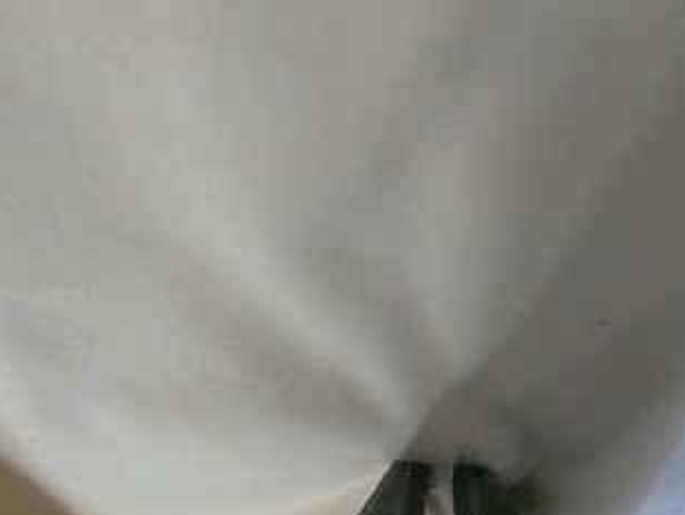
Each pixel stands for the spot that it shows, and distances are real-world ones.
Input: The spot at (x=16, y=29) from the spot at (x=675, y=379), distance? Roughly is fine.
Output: about 10 centimeters
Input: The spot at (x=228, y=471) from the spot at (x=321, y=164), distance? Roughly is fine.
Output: about 7 centimeters
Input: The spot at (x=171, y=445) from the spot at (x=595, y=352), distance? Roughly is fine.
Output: about 8 centimeters
